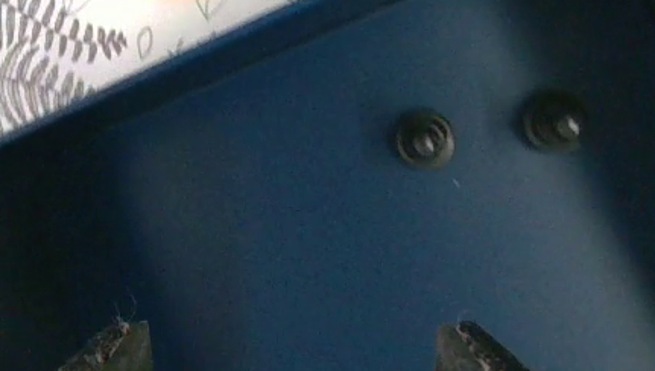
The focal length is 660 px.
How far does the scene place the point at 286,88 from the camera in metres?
0.186

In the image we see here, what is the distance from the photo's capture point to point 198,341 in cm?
19.9

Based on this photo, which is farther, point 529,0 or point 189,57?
point 529,0

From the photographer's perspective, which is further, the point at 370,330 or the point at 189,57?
the point at 370,330

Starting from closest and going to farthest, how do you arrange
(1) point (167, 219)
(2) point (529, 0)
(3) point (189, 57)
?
1. (3) point (189, 57)
2. (2) point (529, 0)
3. (1) point (167, 219)

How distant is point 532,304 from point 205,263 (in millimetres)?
92

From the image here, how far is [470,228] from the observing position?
183mm

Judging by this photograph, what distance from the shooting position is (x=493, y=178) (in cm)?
18.0

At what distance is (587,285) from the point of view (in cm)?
18.0

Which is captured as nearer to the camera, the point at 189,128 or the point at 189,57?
the point at 189,57

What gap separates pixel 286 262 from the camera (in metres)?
0.192

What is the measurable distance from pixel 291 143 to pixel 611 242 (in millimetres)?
88

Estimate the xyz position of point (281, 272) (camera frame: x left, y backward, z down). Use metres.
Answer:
(0.014, -0.193, 0.025)

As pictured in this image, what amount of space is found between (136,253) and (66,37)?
7.0cm

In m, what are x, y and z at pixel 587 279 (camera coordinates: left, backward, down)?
(-0.067, -0.180, 0.024)

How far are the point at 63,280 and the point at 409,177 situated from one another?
0.112 metres

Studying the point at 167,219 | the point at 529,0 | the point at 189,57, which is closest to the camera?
the point at 189,57

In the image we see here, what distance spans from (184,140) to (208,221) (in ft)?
0.081

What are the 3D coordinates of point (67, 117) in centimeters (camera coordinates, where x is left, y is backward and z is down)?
(6.1, -14.9, -1.6)

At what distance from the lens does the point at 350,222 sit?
188 millimetres

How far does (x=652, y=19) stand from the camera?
16.8 centimetres

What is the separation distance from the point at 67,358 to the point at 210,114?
86 mm

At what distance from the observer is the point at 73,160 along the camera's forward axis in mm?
198
